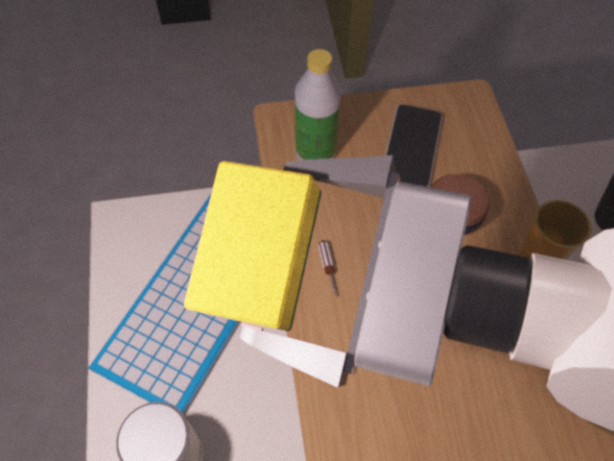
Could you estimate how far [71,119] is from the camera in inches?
73.71

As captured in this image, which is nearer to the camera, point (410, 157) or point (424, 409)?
point (424, 409)

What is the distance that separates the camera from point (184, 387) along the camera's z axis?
0.738 m

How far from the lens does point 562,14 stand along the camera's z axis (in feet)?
7.001

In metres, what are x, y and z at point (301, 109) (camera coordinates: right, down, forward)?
(-0.007, -0.160, 0.821)

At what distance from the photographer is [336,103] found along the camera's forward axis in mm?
813

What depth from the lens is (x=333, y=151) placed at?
0.906 metres

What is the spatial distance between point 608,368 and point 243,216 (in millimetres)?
237

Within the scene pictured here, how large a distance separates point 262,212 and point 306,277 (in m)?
0.421

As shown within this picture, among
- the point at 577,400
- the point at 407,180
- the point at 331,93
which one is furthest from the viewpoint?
the point at 407,180

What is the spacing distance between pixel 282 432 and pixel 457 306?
0.426 meters

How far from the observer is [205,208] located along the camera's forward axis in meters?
0.866

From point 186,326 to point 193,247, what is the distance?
114mm

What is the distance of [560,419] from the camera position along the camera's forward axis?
74.2 centimetres

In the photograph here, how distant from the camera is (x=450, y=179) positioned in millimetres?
872

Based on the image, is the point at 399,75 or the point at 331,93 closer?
the point at 331,93

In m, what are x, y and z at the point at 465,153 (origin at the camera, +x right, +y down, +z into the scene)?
(0.240, -0.117, 0.939)
